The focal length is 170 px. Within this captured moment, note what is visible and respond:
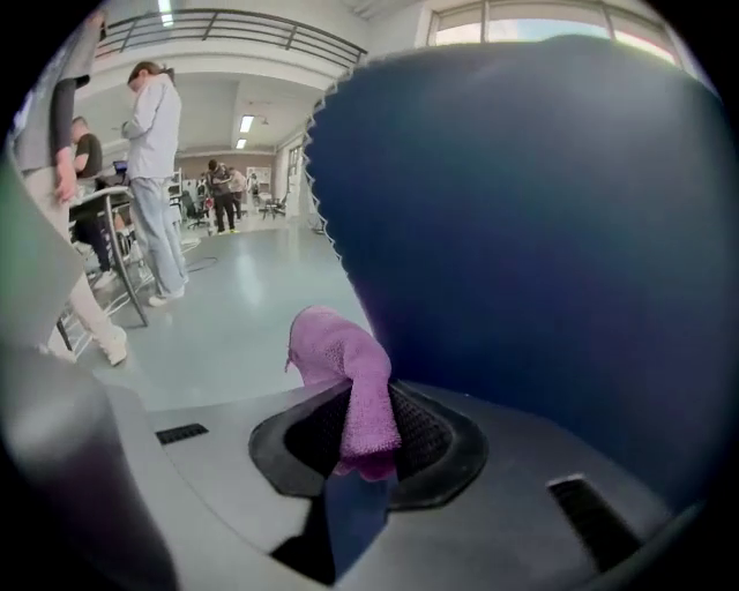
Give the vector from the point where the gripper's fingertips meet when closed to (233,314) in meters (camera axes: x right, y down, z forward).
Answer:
(-0.765, 0.071, 0.722)

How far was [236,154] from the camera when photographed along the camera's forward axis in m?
4.62

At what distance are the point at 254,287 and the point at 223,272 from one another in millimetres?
436

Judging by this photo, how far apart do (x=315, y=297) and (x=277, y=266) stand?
2.096ft

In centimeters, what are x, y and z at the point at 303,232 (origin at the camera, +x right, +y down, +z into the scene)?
(-119.0, -104.7, 283.9)

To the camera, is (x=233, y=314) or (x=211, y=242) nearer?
(x=233, y=314)

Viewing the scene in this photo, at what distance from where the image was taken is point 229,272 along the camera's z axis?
1206 mm

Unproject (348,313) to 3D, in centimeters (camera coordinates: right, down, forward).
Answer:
(-14.5, 13.0, 107.1)

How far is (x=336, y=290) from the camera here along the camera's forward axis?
1.30 meters

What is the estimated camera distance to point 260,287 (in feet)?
3.65

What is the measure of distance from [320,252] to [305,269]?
0.58 metres

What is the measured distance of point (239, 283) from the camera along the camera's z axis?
1.11 meters

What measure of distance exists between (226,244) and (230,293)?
138.0 cm

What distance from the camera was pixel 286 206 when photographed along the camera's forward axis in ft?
16.48

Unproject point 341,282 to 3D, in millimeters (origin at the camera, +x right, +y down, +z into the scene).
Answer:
(-250, -86, 1427)

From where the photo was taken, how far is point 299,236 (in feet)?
8.48

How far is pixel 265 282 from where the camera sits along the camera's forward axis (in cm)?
119.6

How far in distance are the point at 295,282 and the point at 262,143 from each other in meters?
7.66

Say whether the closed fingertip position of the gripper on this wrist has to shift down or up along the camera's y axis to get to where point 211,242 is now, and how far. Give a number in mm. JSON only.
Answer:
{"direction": "up", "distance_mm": 705}

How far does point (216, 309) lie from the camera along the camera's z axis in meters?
0.82

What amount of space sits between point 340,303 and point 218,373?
2.565 ft
